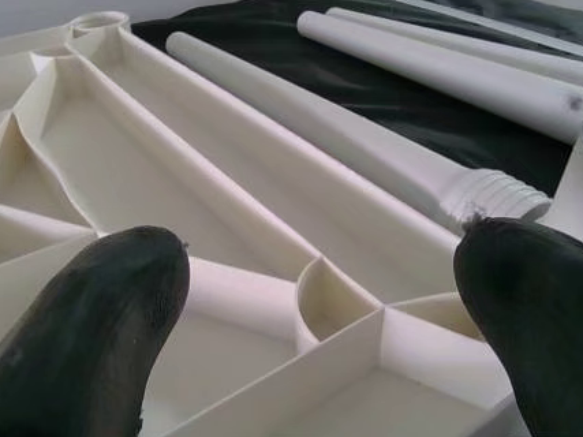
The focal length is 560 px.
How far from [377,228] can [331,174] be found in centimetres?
3.7

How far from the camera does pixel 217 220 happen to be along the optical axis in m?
0.259

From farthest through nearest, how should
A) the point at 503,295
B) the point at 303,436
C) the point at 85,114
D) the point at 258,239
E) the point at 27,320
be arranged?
the point at 85,114 → the point at 258,239 → the point at 303,436 → the point at 503,295 → the point at 27,320

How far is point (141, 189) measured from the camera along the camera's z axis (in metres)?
0.284

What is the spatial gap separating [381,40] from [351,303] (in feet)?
0.962

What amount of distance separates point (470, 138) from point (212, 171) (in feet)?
0.581

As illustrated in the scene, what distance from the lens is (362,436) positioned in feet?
0.550

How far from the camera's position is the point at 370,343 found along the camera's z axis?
18.9cm

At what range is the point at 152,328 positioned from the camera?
0.083m

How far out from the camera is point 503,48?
398 millimetres

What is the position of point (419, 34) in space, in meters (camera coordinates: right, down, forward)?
(0.103, -0.148, 0.443)

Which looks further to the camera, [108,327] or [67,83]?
[67,83]

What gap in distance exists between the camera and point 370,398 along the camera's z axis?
0.176m

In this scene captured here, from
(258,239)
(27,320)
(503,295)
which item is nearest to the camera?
(27,320)

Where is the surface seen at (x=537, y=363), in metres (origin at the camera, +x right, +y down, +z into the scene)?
(0.036, 0.021, 0.080)

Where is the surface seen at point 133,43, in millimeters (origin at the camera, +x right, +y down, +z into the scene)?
(-119, -132, 409)

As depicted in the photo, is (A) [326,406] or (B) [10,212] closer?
(A) [326,406]

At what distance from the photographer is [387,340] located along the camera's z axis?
0.189 metres

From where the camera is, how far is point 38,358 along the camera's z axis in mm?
60

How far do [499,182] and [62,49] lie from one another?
0.332 meters

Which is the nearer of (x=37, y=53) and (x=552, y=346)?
(x=552, y=346)

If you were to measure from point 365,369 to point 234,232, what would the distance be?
96 mm

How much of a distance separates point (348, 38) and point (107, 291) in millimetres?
419
